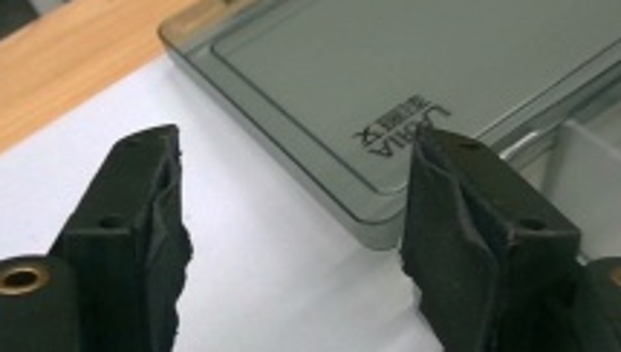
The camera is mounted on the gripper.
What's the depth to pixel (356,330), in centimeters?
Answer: approximately 17.2 centimeters
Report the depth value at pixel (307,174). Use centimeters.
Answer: approximately 18.6 centimeters
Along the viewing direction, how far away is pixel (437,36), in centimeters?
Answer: approximately 23.2 centimeters
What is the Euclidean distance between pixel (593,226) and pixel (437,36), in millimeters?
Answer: approximately 96 millimeters
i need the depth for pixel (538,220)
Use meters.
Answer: approximately 0.083 meters
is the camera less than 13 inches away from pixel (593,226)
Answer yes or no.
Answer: yes
